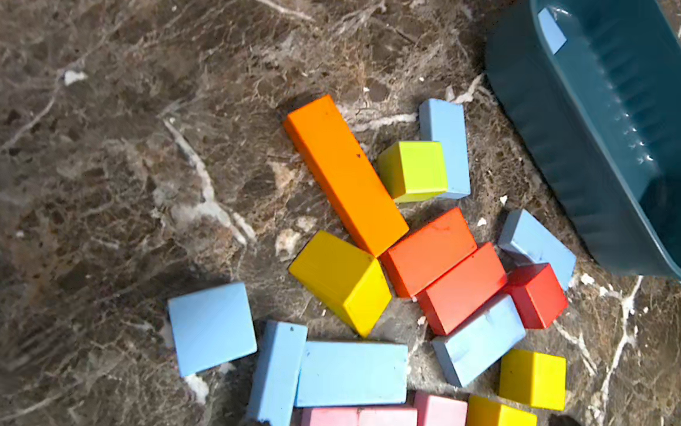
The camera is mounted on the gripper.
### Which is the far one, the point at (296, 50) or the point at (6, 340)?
The point at (296, 50)

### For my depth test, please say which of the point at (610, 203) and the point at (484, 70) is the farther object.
The point at (484, 70)

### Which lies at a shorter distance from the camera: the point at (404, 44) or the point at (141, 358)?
The point at (141, 358)

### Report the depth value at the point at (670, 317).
319 mm

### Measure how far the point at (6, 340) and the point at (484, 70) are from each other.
309 mm

